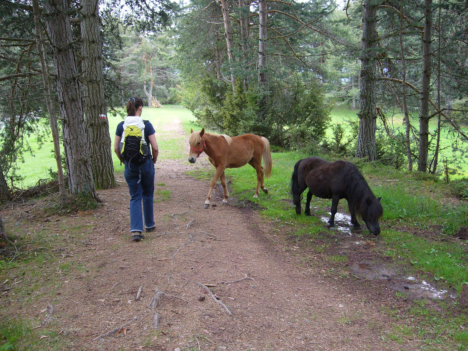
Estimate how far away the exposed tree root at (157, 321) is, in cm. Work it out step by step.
Opposite edges: (158, 312), (154, 327)
Real size ≈ 11.5 cm
Apparent size = √((158 - 154)² + (327 - 312)²) = 16 px
Focal length ≈ 470 px
Depth = focal length × real size / apparent size = 470 × 11.5 / 16 = 337.8 cm
